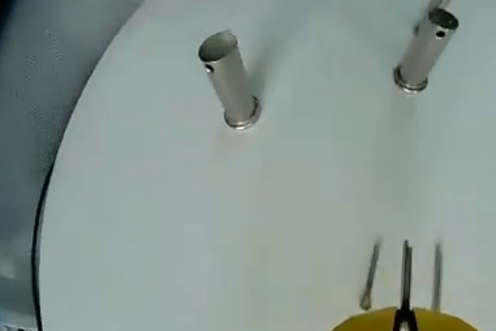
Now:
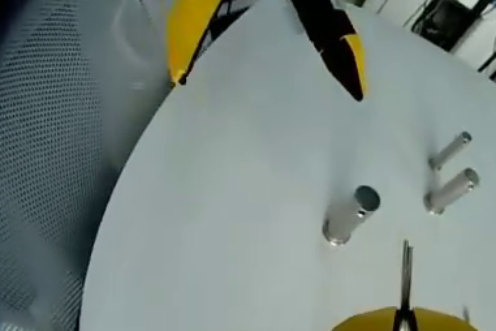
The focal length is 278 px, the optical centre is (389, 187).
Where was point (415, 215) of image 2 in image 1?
[374, 91]
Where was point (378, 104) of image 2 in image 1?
out of view
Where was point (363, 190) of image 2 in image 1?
[219, 41]
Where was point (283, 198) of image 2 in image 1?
[196, 83]
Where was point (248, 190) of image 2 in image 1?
[166, 82]
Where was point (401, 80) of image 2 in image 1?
out of view
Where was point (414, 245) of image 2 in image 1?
[362, 131]
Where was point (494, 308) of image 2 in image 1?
out of view
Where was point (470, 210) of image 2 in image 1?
[477, 93]
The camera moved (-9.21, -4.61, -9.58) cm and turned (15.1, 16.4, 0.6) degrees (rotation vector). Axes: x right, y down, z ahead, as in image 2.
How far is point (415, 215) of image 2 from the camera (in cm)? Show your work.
Match in image 1: (374, 91)
Lens distortion: small
Without the rotation = (374, 91) rotated by (-15.1, -16.4, -0.6) degrees = (293, 166)
Parallax in x = 293 - 415 = -122 px
Pixels from centre = 293 - 389 = -96 px
Depth = (focal length * move right - pixels from centre * move ahead) / parallax = (278 * (-9.21) - (-96) * (-9.58)) / (-122) = (-2560.38 - 919.68) / (-122) = -3480.06 / (-122) = 28.5 cm
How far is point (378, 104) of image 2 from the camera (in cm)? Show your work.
Match in image 1: out of view, so can't triangulate
Estimated depth ≈ 33.8 cm
